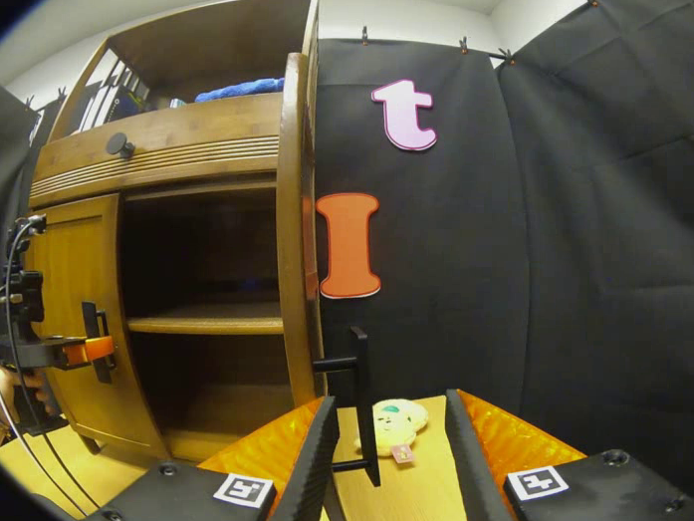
Give me the depth of point 250,130. Use metres. A rough figure will do.
0.44
From the camera, how far is point 649,250 (metres)? A rough figure will do.
0.52
Judging from the image, how far is point 516,245 from point 649,250 (metres)? A rough figure will do.
0.45
Can you tell how far point 516,245 is from the camera (metres)? A rough figure will do.
0.93
From where this photo was taken, how far away is point 282,57 (metres)? A rough figure will do.
0.78
If you stretched a string from point 250,130 straight to point 522,340, how long would it be (metres)? A rough figure will do.
1.02
